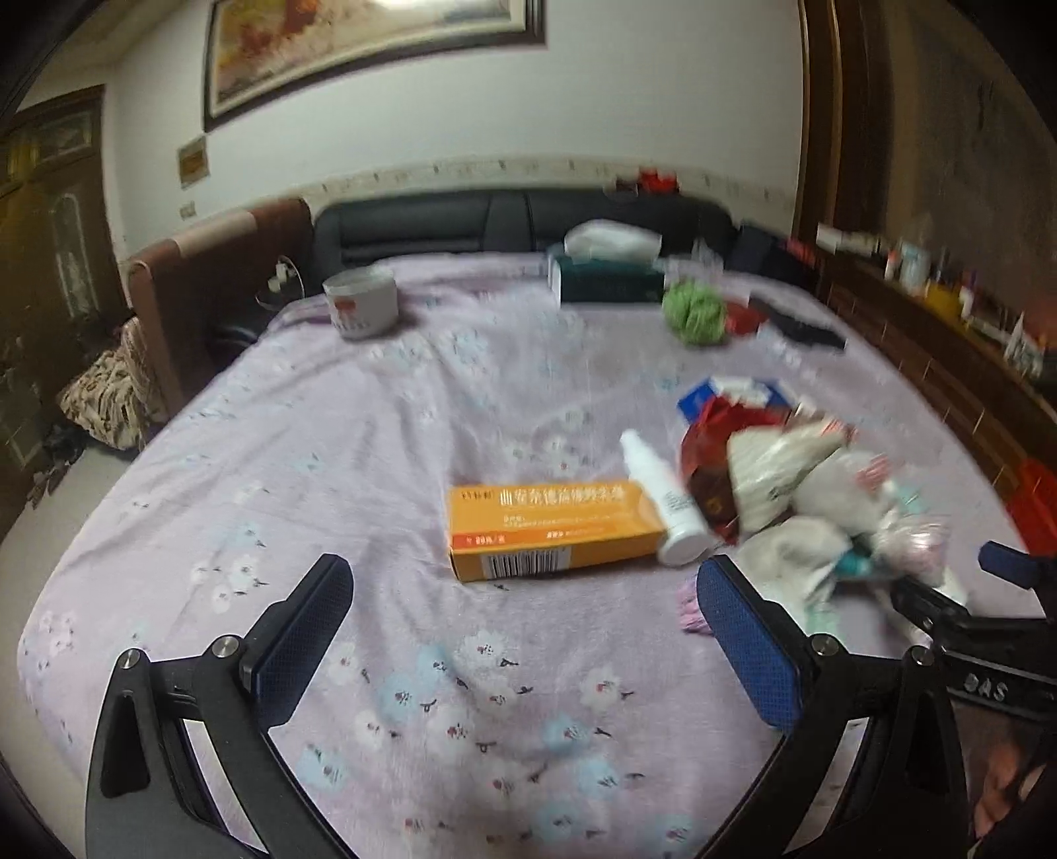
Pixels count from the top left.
1. Taking the camera as the origin, where is the white bottle? Express it as x, y, z in meters along x right, y up, z backward.
(0.082, -0.051, -0.191)
